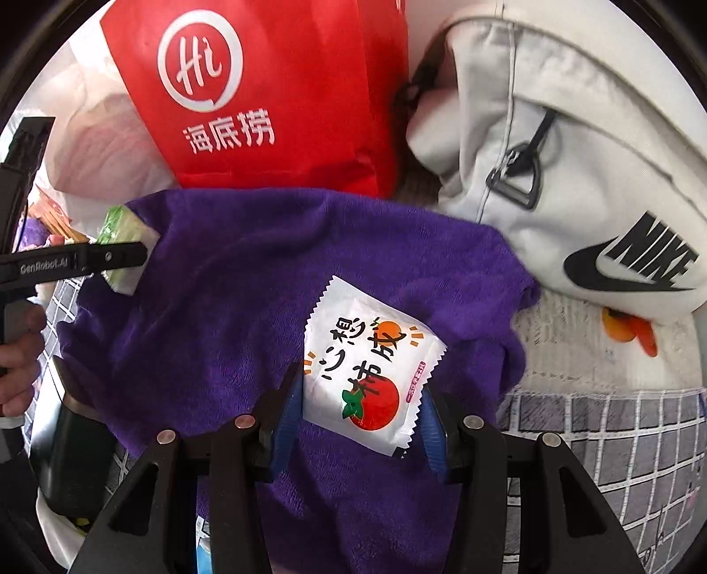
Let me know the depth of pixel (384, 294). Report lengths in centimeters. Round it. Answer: 17 cm.
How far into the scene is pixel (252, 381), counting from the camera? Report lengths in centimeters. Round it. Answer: 15 cm.
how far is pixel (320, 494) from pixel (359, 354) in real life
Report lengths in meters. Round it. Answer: 0.08 m.
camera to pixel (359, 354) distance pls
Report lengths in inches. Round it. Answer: 4 in.
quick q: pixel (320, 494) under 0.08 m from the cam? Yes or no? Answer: No.
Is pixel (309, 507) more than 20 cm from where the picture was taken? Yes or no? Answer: No.
